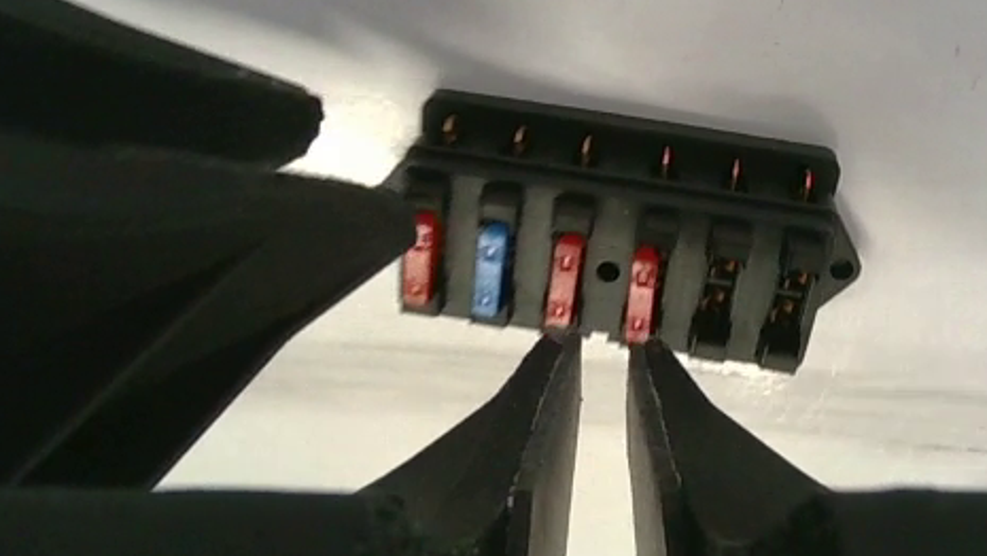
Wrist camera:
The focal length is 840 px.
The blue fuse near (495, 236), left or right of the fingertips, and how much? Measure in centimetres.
2.0 centimetres left

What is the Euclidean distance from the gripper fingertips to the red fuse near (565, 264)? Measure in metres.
0.031 metres

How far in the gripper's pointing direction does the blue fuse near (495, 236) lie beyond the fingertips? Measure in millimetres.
33 millimetres

